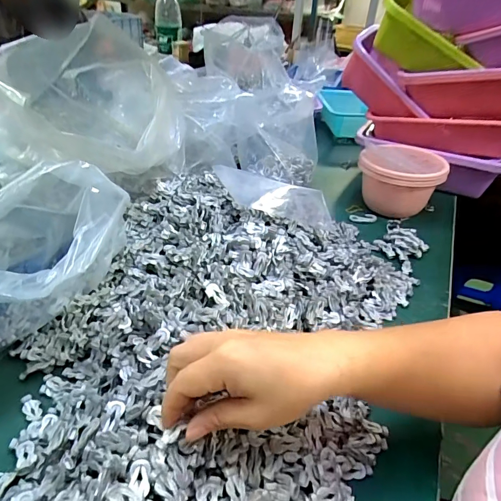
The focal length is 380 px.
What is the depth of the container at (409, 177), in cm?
65.9
